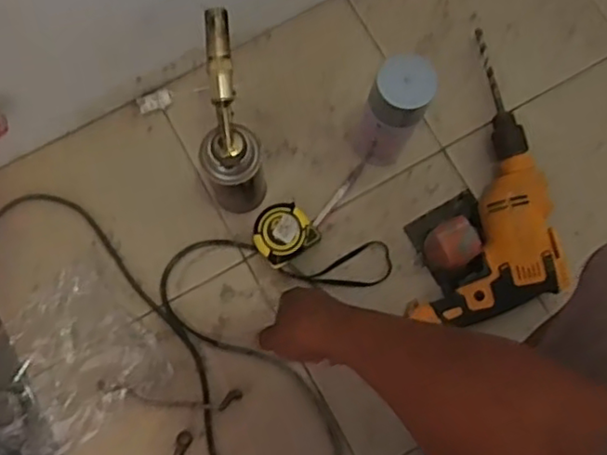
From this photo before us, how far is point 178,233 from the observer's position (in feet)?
2.689

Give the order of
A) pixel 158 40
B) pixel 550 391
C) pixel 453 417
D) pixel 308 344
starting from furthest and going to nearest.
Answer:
pixel 158 40, pixel 308 344, pixel 453 417, pixel 550 391

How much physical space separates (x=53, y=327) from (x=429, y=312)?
1.504 ft

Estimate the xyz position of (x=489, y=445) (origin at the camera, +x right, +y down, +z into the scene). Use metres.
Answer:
(0.111, 0.130, 0.393)

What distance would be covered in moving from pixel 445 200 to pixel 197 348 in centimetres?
37.6

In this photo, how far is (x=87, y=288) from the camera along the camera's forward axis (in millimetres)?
792

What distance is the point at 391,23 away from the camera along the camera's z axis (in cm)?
90.9

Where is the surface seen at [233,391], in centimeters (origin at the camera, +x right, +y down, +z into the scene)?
(-8.5, 19.6, 77.9)

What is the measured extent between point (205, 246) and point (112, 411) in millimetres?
226

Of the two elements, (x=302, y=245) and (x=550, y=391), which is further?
(x=302, y=245)

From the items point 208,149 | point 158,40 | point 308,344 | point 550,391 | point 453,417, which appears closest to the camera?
point 550,391

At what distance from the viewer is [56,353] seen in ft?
2.568

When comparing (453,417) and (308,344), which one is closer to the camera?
(453,417)

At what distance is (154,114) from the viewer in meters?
0.853

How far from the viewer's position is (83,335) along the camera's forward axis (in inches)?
30.97

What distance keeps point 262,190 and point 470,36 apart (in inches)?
14.18

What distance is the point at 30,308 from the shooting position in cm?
79.0

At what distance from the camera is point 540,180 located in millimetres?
793

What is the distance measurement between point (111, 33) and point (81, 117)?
0.509 ft

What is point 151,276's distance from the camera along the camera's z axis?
807 millimetres

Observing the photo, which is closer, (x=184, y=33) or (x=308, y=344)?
(x=308, y=344)

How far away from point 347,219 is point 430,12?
332 mm

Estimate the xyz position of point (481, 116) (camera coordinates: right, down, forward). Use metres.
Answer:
(0.234, -0.148, 0.850)
